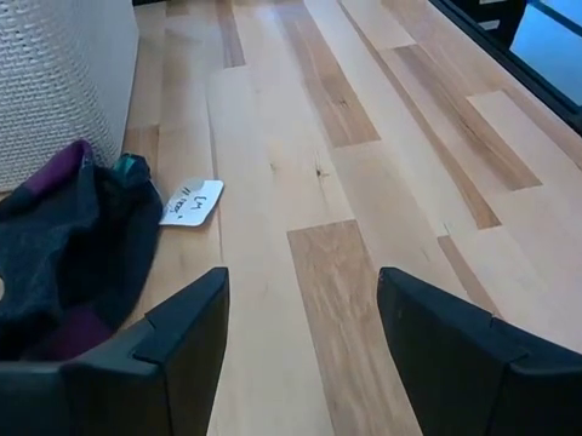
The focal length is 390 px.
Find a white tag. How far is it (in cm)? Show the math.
Pixel: (193, 202)
Endpoints: (167, 201), (216, 203)
Size in the image = √((216 − 167)² + (203 − 201)²) = 49 px
True size ≈ 3.6 cm
Depth = focal length × true size / size in the image = 390 × 3.6 / 49 = 28.7 cm
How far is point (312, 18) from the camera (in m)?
0.460
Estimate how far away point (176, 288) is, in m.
0.236
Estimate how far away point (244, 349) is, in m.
0.208
